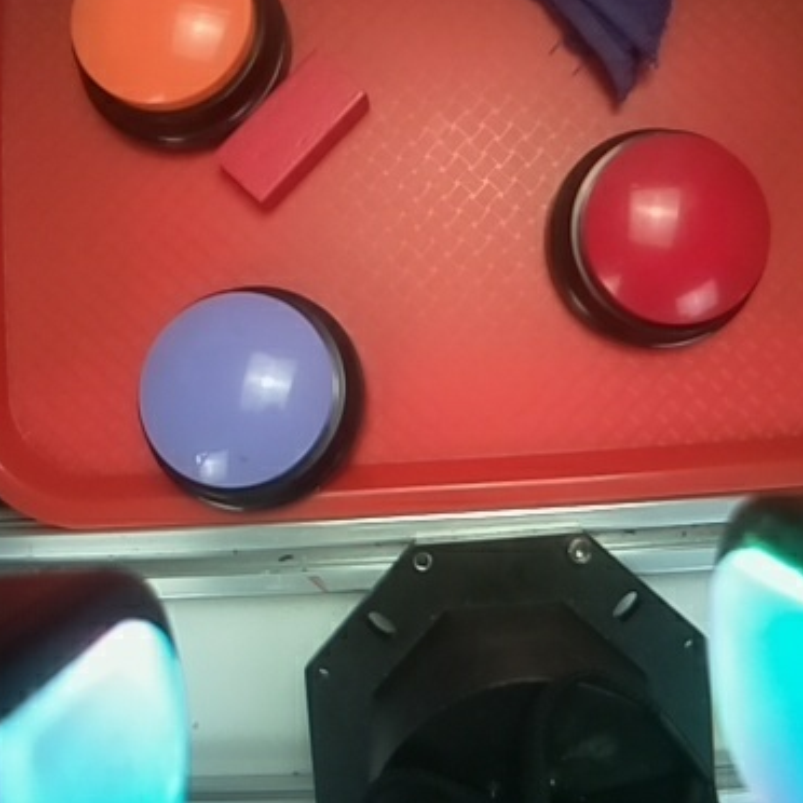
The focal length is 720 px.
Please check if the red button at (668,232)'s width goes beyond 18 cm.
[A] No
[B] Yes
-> A
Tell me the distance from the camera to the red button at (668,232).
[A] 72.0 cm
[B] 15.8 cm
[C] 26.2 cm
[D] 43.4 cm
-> C
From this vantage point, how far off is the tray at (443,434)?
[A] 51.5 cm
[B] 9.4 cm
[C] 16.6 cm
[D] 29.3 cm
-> D
